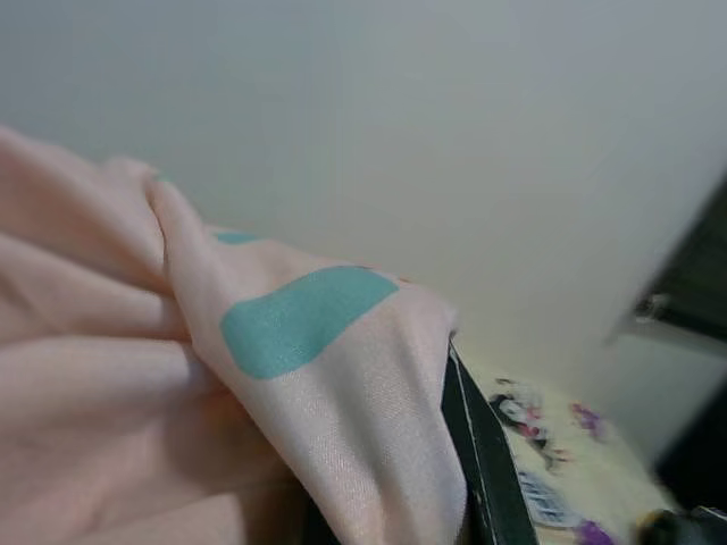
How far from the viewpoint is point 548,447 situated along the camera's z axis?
1.025 meters

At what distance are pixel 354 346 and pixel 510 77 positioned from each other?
870 mm

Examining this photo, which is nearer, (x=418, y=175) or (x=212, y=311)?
(x=212, y=311)

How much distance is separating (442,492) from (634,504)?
1.174m

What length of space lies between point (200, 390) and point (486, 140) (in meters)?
0.849

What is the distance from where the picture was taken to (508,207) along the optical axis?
90.2 cm

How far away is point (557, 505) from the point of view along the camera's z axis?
85.2cm

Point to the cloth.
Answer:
(228, 397)

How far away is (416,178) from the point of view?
2.812 ft

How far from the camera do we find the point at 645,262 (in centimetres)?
101.6

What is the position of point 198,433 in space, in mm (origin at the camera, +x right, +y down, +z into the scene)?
(-29, 27, 78)

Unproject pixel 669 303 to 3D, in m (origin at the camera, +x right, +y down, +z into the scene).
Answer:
(0.700, 0.076, 1.066)

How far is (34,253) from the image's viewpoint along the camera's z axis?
0.306ft

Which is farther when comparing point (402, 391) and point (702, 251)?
point (702, 251)

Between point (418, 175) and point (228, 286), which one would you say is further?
point (418, 175)

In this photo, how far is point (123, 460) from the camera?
0.258 ft

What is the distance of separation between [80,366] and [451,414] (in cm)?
6.2

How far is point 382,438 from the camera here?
63 millimetres
